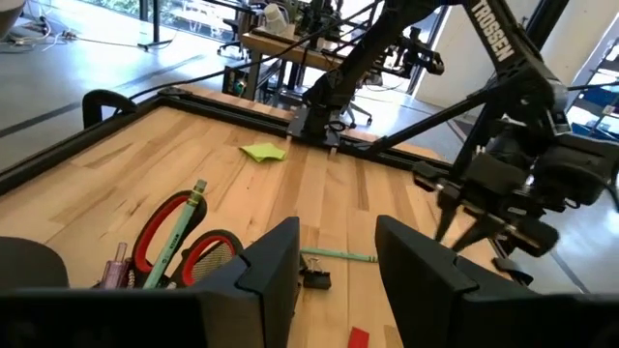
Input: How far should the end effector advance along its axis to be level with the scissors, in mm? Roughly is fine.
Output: About 97mm along the axis.
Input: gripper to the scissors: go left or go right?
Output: The answer is left.
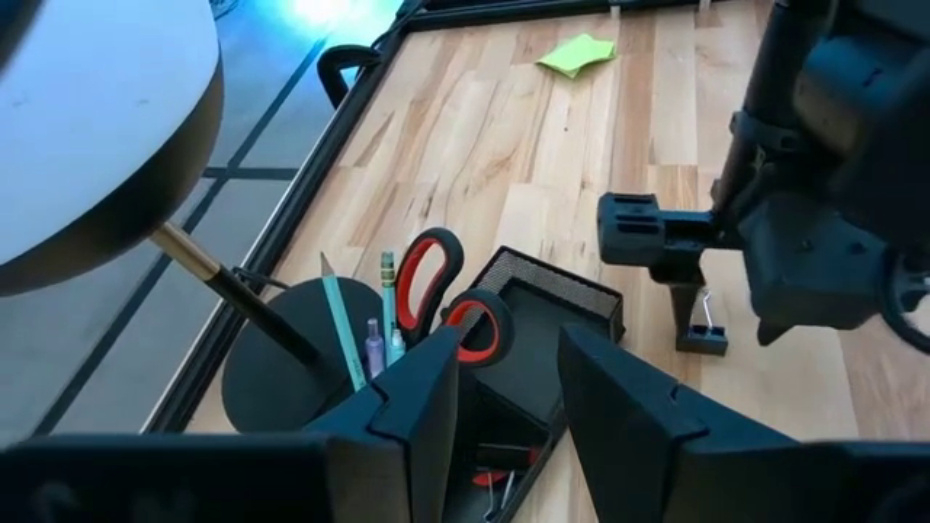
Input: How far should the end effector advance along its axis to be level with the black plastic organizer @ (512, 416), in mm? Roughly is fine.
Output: About 181mm along the axis.
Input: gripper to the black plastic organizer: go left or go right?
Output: The answer is right.
